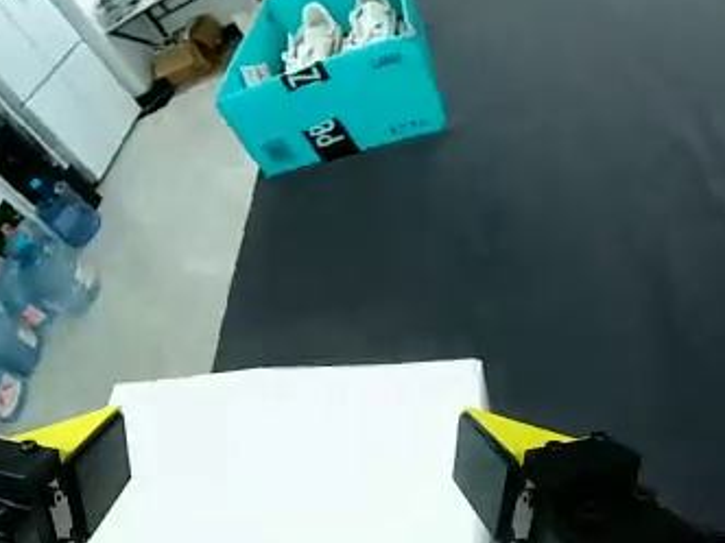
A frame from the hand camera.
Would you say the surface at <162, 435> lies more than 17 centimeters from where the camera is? yes
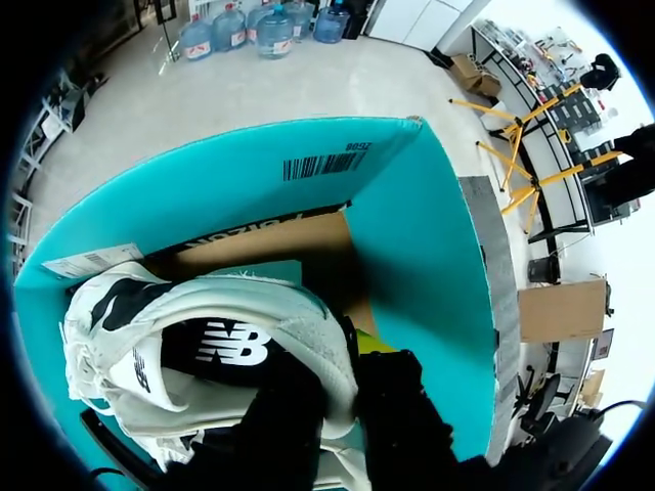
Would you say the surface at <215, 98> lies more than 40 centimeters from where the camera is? yes
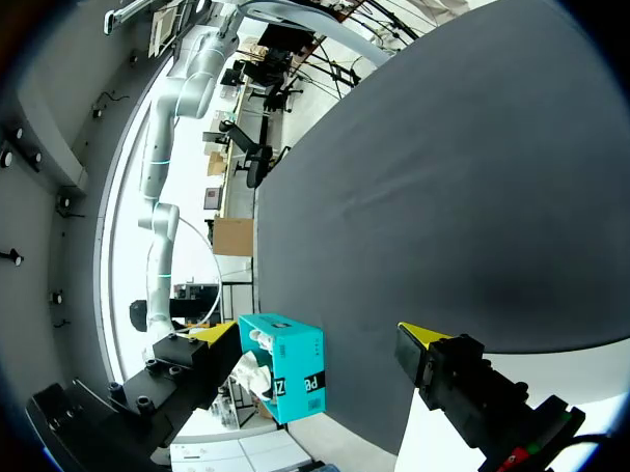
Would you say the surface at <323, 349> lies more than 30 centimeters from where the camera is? yes
